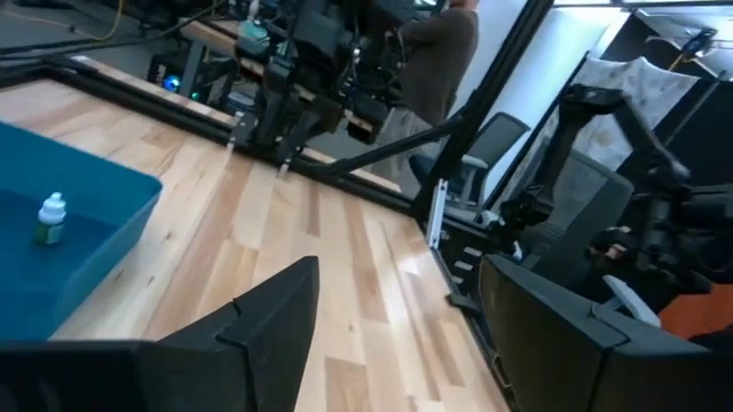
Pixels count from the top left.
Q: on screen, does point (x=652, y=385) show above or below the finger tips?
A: below
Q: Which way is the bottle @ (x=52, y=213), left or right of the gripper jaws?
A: left
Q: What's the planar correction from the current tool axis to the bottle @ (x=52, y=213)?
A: 291 mm left; 58 mm down
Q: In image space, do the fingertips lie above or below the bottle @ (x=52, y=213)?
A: below
